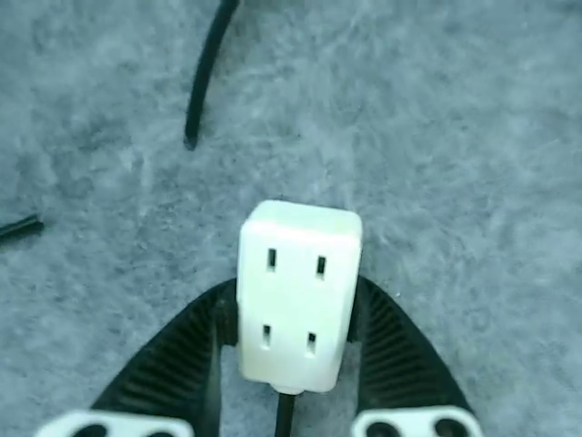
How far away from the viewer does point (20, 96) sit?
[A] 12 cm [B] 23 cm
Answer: [A] 12 cm
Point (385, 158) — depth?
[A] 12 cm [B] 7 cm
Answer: [A] 12 cm
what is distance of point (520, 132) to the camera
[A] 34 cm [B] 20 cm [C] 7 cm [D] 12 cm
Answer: [D] 12 cm
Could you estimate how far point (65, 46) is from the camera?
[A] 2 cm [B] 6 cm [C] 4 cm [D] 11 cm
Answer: [D] 11 cm
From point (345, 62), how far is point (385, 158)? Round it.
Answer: 3 cm
